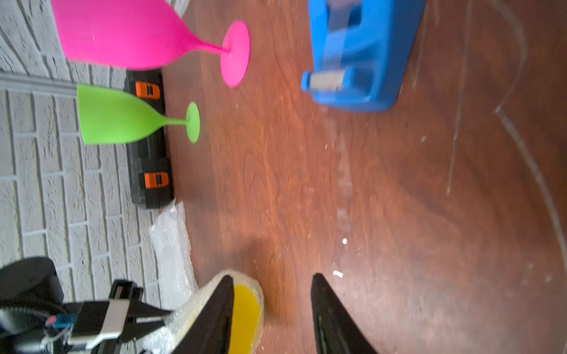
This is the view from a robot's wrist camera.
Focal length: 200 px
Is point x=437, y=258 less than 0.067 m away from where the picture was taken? No
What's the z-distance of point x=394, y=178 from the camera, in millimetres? I'd say 129 mm.
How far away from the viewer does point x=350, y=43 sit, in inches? The depth is 4.5 in.
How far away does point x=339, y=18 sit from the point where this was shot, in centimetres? Roughly 11.3 cm.
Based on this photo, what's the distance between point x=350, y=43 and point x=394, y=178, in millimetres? 82 mm
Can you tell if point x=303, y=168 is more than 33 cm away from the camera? No
